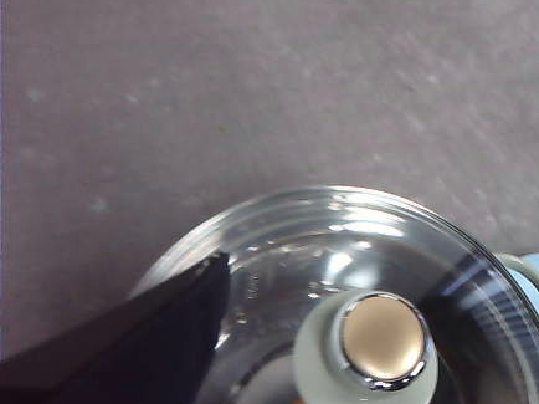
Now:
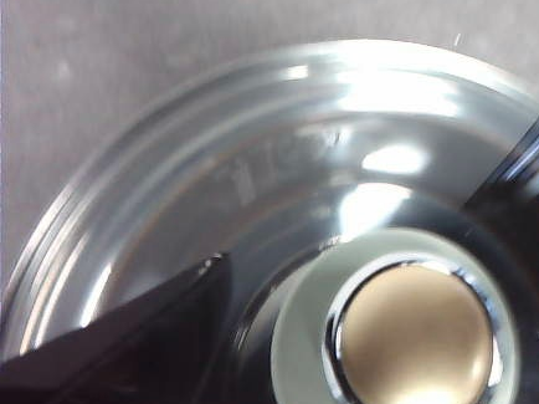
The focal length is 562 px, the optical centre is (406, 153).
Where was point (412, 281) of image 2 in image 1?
[383, 304]
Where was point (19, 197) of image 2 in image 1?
[56, 297]
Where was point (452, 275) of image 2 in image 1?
[403, 303]
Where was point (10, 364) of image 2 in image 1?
on the gripper
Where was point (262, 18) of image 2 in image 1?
[258, 174]
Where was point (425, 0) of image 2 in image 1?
[379, 169]
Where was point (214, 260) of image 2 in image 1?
on the gripper
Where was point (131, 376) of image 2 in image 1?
on the gripper
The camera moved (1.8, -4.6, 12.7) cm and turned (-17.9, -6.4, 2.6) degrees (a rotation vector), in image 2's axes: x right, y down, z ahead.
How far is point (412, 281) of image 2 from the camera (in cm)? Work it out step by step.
Same point in image 1: (383, 304)
Lens distortion: small
Corrected for the turn = (383, 304) rotated by (17.9, 6.4, -2.6) degrees = (449, 124)
Disparity in y = 124 - 281 = -157 px
Pixels from centre = 124 - 153 = -29 px
Depth = (focal length · move down - pixels from centre · move ahead) / disparity = (562 · (-4.6) - (-29) · 12.7) / (-157) = (-2585.2 - (-368.3)) / (-157) = -2216.9 / (-157) = 14.1 cm
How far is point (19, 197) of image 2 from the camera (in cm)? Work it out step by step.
Same point in image 1: (56, 297)
Lens distortion: small
Corrected for the turn = (56, 297) rotated by (17.9, 6.4, -2.6) degrees = (150, 128)
Disparity in x = 150 - 19 = 131 px
Pixels from centre = 150 - 406 = -256 px
Depth = (focal length · move right - pixels from centre · move ahead) / disparity = (562 · 1.8 - (-256) · 12.7) / 131 = (1011.6 - (-3251.2)) / 131 = 4262.8 / 131 = 32.5 cm
